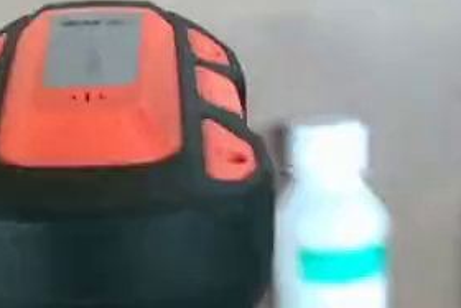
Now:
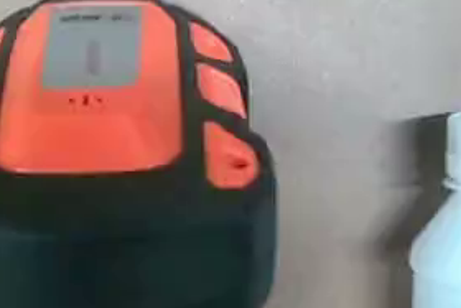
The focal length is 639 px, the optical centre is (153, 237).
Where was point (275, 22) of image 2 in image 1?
hidden
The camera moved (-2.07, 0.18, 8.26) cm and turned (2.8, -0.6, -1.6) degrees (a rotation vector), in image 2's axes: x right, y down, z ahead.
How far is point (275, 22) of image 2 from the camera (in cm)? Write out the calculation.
In image 1: hidden, so can't triangulate
Depth ≈ 17.8 cm
